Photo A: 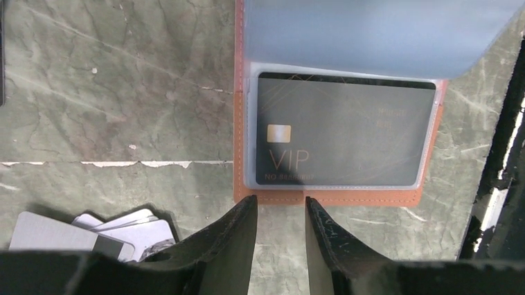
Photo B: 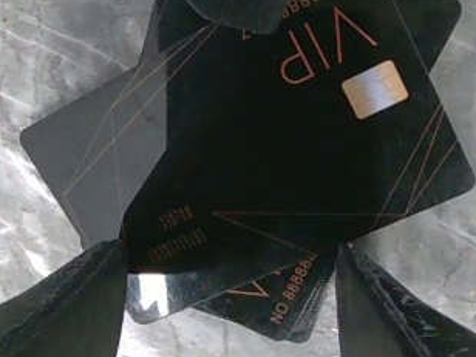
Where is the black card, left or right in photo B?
right
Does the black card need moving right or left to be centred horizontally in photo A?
left
